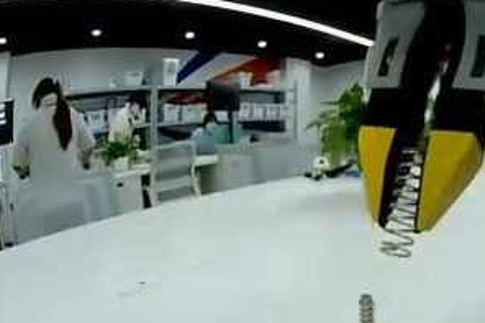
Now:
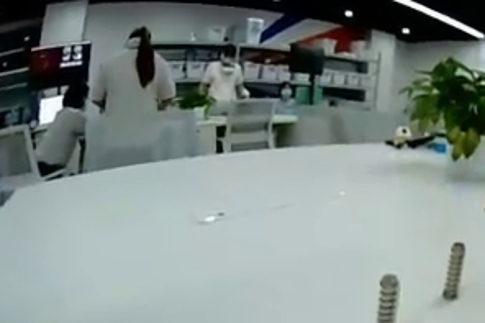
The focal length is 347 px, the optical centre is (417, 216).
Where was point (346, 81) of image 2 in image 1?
[265, 113]
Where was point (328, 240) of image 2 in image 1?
[246, 299]
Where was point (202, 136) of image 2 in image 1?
[126, 189]
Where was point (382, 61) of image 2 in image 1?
[299, 89]
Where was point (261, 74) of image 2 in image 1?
[180, 116]
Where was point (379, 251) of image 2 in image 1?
[296, 305]
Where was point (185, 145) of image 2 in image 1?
[109, 202]
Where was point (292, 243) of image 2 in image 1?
[211, 308]
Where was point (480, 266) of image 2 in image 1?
[400, 306]
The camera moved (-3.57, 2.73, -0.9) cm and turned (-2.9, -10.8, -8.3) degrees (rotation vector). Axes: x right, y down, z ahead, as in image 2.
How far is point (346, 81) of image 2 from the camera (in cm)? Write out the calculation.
Match in image 1: (265, 113)
Lens distortion: too large to triangulate
Depth by eye ~ 618.0 cm
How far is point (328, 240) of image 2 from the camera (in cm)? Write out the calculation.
Match in image 1: (246, 299)
Lens distortion: too large to triangulate
Depth by eye ~ 45.4 cm
